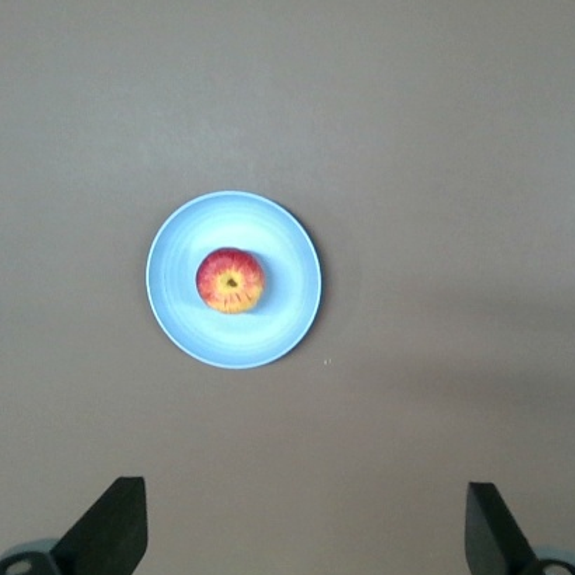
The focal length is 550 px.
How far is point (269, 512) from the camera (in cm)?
68.2
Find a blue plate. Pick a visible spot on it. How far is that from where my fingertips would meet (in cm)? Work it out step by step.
Where the fingertips would meet: pixel (306, 514), depth: about 16.4 cm
Blue plate: pixel (241, 219), depth: about 61.5 cm
Forward = object depth - fingertip depth = 61.5 - 16.4 = 45.1 cm
Right of the fingertips: about -10.2 cm
Down from the fingertips: about -16.3 cm
Straight-line distance = sqrt(forward^2 + right^2 + down^2) = sqrt(45.1^2 + (-10.2)^2 + (-16.3)^2) = 49.0 cm
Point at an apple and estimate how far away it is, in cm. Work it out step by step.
Location: (229, 274)
Edge pixels: (197, 271), (263, 290)
Size in pixels = sqrt((263 - 197)^2 + (290 - 271)^2) = 69 px
True size: about 7.1 cm
Distance from the camera = focal length * true size / size in pixels = 550 * 7.1 / 69 = 56.6 cm
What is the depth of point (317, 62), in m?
0.59
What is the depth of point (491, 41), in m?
0.57
